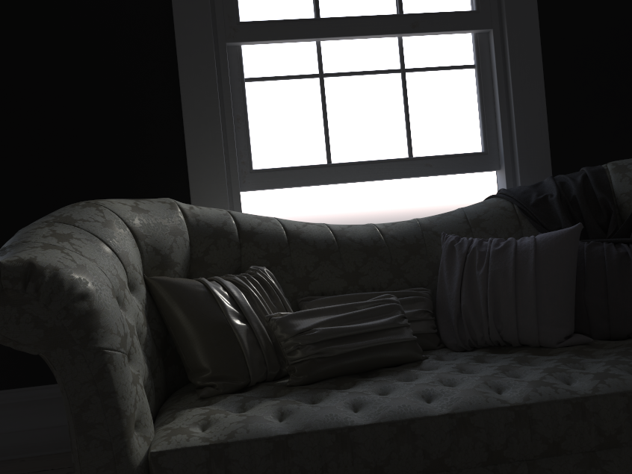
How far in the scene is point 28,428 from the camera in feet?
10.3

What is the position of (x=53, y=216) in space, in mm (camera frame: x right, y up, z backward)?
(-838, 67, -2098)

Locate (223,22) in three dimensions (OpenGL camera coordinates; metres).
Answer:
(-0.45, 1.04, -3.22)

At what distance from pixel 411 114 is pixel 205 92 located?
1.06 metres

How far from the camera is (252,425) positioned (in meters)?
1.75

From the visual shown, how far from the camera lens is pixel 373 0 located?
3.36m

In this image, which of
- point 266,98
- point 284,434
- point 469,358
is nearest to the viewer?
point 284,434

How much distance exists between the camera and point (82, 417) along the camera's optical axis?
5.28 ft

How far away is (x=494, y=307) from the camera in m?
2.42

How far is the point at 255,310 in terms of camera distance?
2306 mm

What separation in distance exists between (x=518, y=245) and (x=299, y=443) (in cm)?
125

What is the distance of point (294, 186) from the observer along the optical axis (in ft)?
10.9

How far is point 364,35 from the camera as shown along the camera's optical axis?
3.33 metres

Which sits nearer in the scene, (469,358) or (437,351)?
(469,358)

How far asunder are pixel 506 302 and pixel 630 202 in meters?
0.75

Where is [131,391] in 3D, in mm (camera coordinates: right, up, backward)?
(-477, -401, -1700)

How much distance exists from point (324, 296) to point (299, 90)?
123cm

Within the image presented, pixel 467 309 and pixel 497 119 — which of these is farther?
pixel 497 119

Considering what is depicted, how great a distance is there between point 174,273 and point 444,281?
3.43 feet

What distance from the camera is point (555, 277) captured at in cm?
242

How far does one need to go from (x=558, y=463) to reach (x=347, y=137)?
2002mm

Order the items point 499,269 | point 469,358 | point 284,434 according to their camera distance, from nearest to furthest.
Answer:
point 284,434
point 469,358
point 499,269

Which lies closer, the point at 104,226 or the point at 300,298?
the point at 104,226
